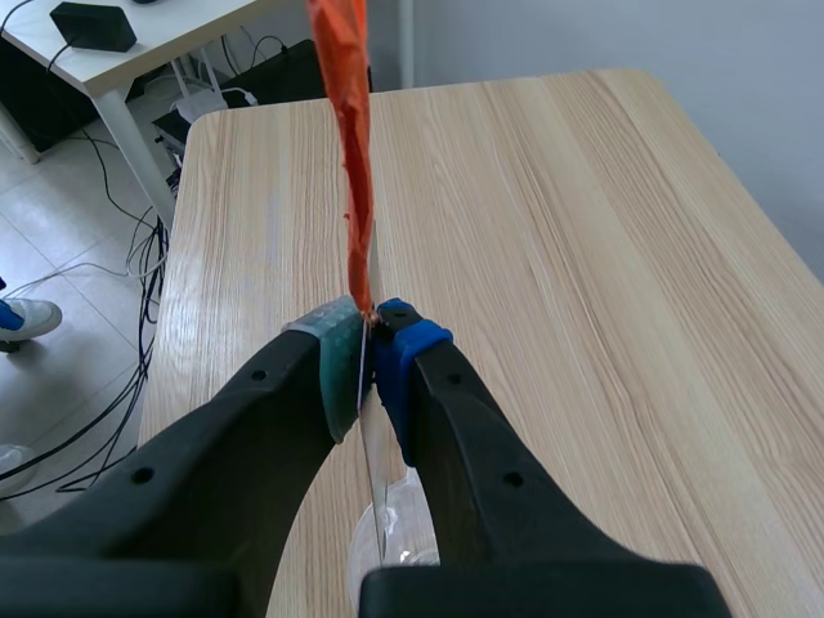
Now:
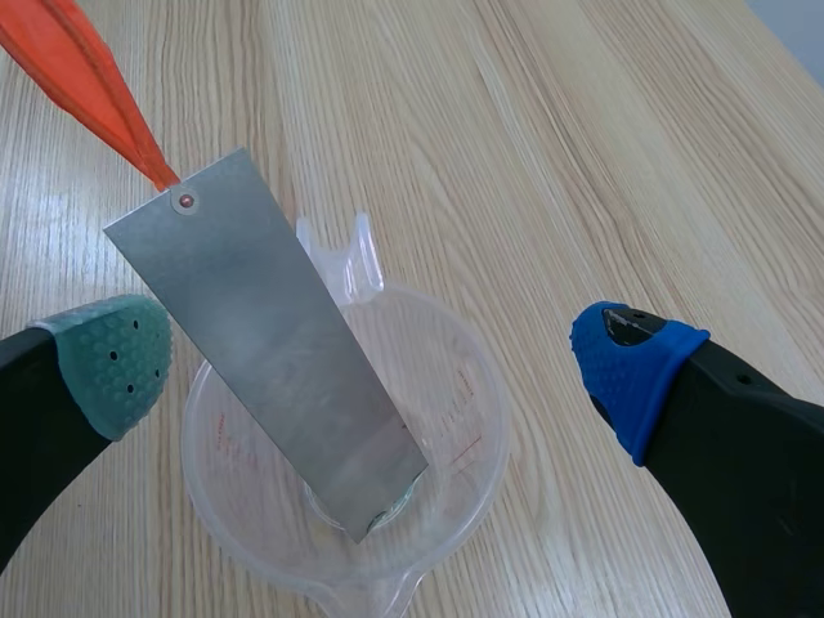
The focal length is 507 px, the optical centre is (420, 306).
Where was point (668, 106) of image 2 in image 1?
[680, 293]
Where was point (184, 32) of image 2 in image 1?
[315, 236]
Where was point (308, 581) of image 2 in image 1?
out of view
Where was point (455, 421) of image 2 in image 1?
hidden
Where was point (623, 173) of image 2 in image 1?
[640, 354]
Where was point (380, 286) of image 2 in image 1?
hidden
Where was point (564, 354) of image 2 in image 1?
[586, 505]
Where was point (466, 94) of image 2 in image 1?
[519, 286]
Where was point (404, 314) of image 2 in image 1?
hidden
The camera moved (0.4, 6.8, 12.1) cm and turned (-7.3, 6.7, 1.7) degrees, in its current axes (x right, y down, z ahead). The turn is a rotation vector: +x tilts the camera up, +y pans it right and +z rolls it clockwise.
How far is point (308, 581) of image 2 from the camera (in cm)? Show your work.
Same point in image 1: out of view, so can't triangulate
Estimated depth ≈ 20.4 cm
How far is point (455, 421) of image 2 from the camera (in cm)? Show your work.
Same point in image 1: hidden, so can't triangulate
Estimated depth ≈ 24.4 cm
